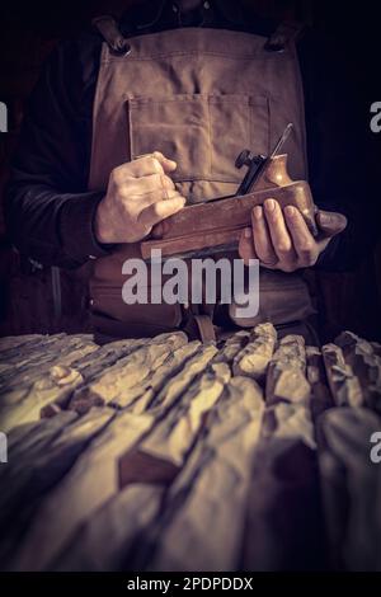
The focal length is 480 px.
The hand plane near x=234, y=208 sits 0.563 meters from the camera.
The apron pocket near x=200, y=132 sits 0.691 meters from the camera.
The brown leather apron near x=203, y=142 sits 0.688 meters from the camera.
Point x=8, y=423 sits 0.389 meters from the camera.
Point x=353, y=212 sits 0.751 meters from the camera.
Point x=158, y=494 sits 0.319 meters from the camera.
